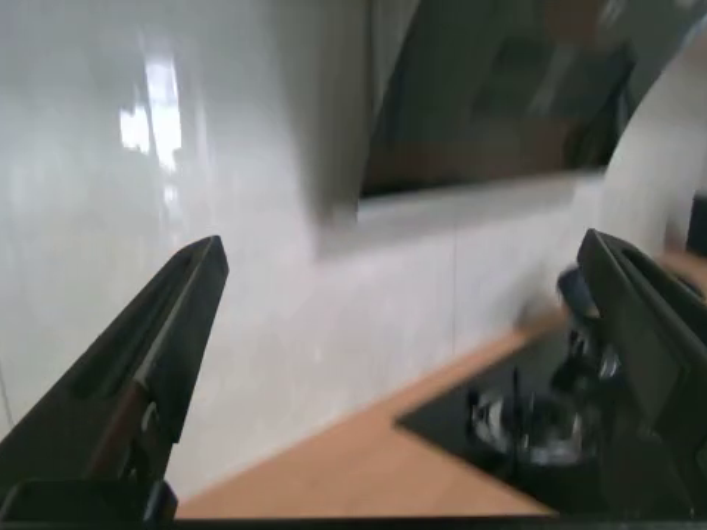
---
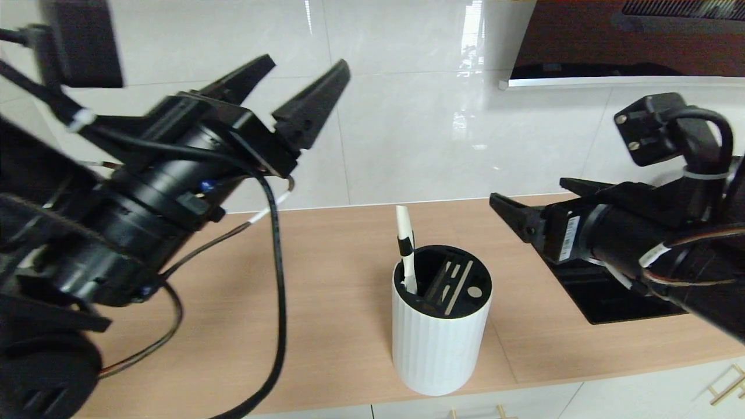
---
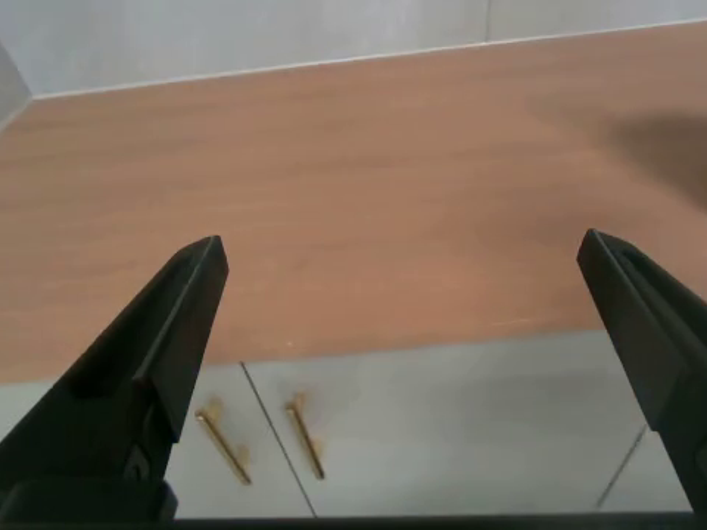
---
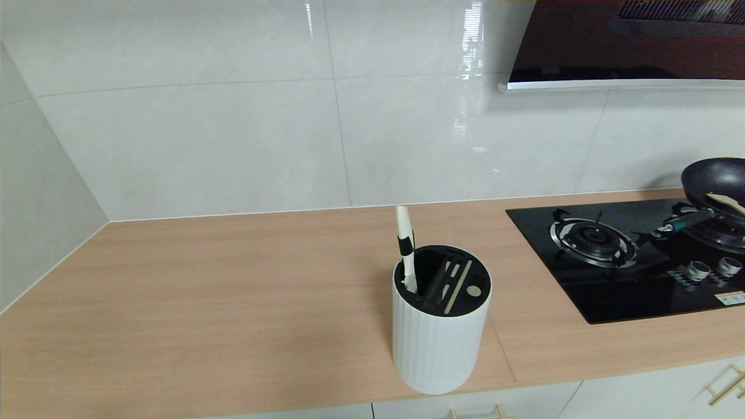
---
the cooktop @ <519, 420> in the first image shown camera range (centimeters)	79.9
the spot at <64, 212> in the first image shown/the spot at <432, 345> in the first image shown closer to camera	spot at <64, 212> in the first image shown
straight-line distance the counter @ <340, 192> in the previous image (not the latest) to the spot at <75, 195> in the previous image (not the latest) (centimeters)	32.8
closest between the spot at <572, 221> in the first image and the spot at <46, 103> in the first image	spot at <46, 103> in the first image
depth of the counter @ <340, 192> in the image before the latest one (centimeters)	52.6
